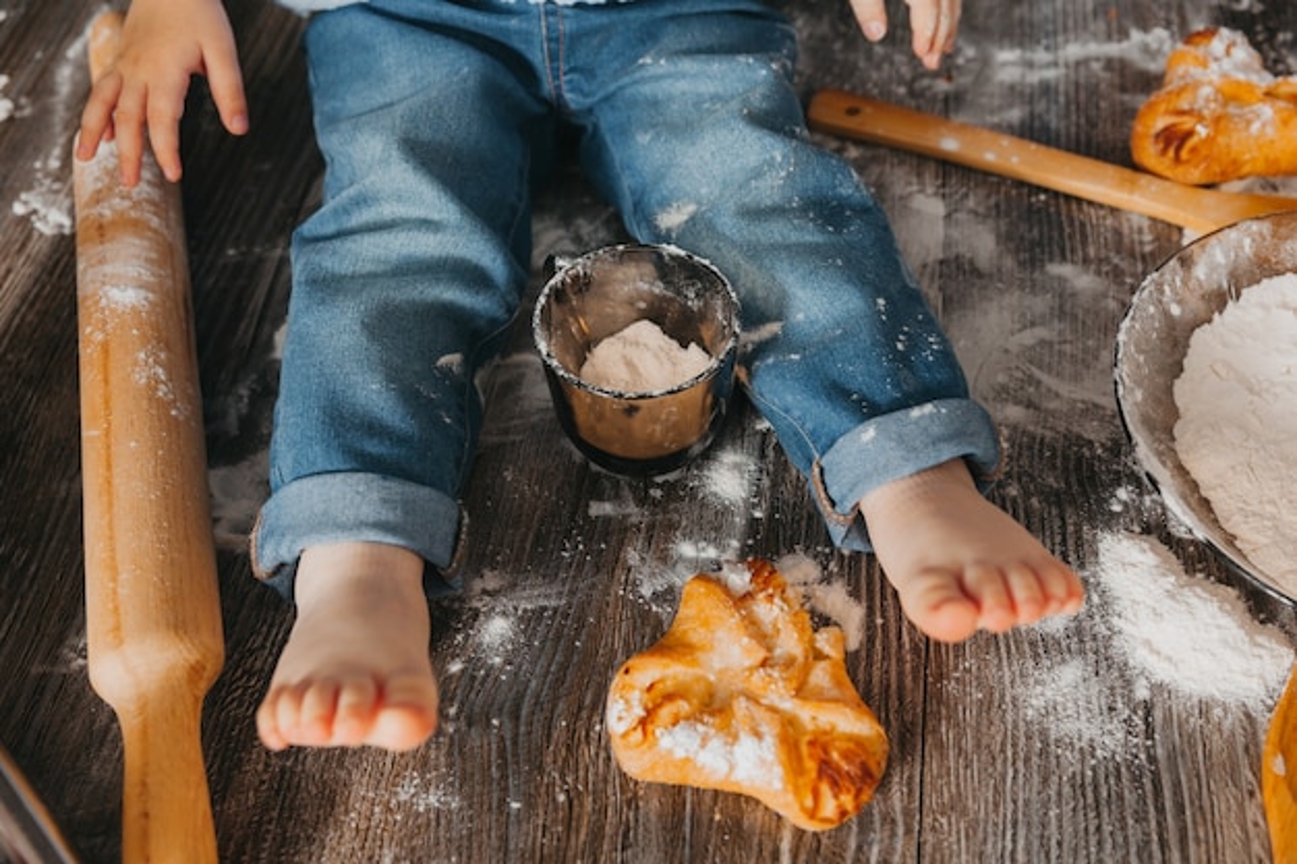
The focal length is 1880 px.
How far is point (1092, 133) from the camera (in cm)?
92.9
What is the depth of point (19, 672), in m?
0.747
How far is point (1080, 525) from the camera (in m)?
0.773
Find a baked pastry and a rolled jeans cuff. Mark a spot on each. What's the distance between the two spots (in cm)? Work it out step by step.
Baked pastry: pixel (748, 703), depth ≈ 69.3 cm
Rolled jeans cuff: pixel (357, 525), depth ≈ 70.4 cm
Gap across the image ≈ 16.0 cm
Depth gap = 70.4 - 69.3 = 1.1 cm
Straight-line distance = sqrt(gap across the image^2 + depth gap^2) = sqrt(16.0^2 + 1.1^2) = 16.0 cm
